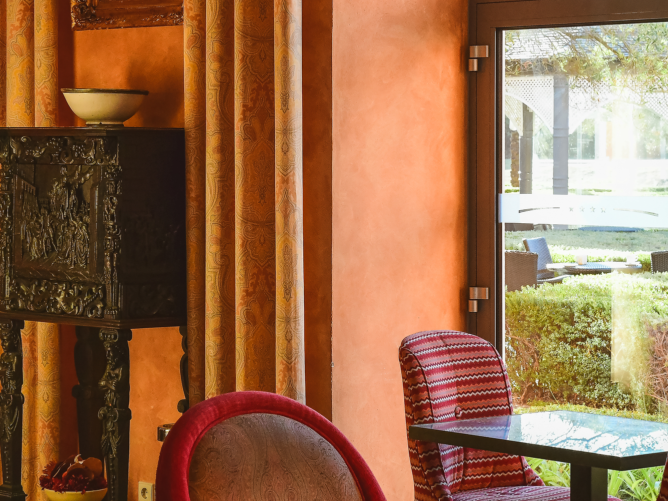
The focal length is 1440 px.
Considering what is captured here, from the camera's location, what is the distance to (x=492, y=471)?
5.02 m

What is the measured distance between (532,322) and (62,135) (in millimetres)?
1920

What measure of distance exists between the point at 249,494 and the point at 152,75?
9.74ft

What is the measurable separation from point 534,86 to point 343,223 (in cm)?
95

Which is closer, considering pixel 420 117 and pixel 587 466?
pixel 587 466

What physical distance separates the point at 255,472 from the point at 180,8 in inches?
114

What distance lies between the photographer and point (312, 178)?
5.22 metres

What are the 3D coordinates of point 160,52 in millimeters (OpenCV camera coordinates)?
(-695, -795, 5752)

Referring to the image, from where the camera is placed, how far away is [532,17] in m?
5.50

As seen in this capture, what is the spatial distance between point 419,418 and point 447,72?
4.94ft

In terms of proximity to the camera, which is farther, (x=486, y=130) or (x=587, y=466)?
(x=486, y=130)

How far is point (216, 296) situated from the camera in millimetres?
5211

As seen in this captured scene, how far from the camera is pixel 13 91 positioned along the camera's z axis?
5864mm

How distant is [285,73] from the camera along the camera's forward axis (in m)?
4.97

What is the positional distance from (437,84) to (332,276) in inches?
35.9

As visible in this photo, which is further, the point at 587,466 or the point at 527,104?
the point at 527,104

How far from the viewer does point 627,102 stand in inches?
209

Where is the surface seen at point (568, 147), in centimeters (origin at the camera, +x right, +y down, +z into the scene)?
(87, -39, 549)

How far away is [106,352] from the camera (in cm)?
541

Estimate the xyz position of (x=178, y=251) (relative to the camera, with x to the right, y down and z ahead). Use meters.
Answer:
(-0.59, 0.00, 5.44)

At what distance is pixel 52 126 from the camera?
18.9 ft
